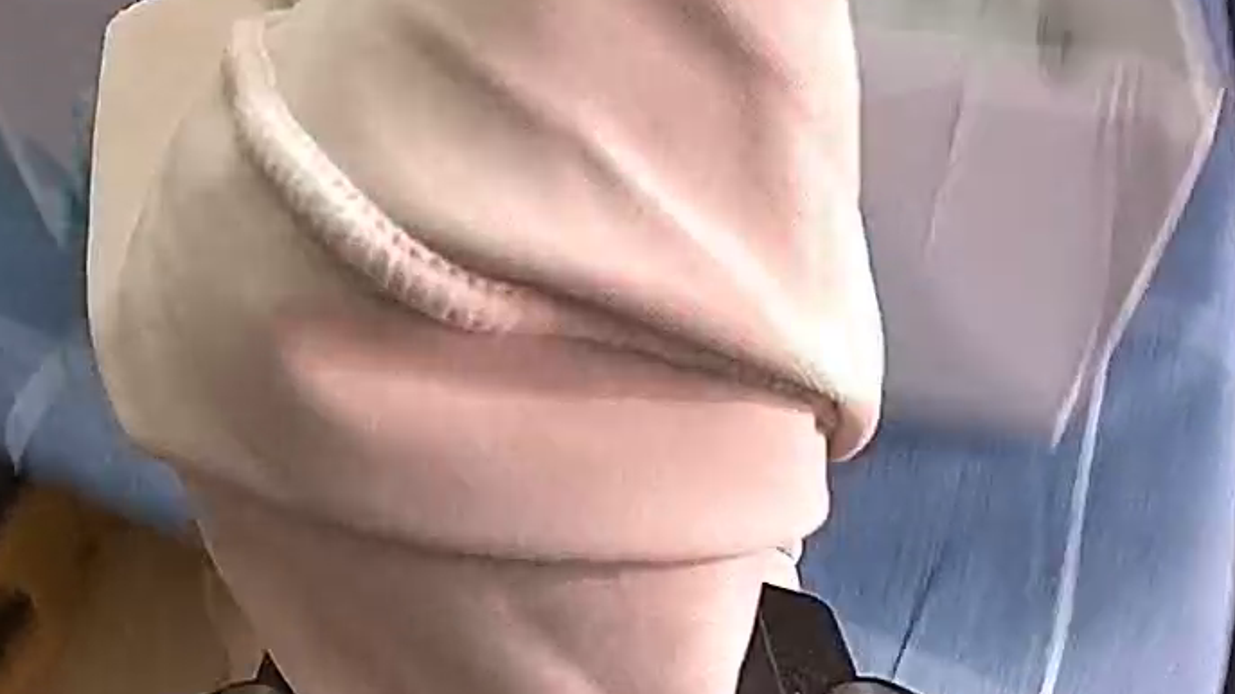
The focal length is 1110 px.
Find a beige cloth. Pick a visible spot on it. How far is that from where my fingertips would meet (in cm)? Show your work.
Where the fingertips would meet: at (562, 521), depth ~ 12.9 cm
Beige cloth: at (486, 304), depth ~ 6.9 cm
Ahead = object depth - fingertip depth = 6.9 - 12.9 = -6.0 cm
Right of the fingertips ~ -0.5 cm
Down from the fingertips ~ -3.1 cm
Distance = sqrt(ahead**2 + right**2 + down**2) = sqrt((-6.0)**2 + (-0.5)**2 + (-3.1)**2) = 6.8 cm
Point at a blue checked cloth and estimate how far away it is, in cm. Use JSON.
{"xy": [1056, 588], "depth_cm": 22.1}
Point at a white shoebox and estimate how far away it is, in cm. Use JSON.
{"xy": [1025, 191], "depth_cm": 20.2}
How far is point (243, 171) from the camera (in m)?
0.074
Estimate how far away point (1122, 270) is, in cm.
20.8
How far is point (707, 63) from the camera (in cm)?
7.0
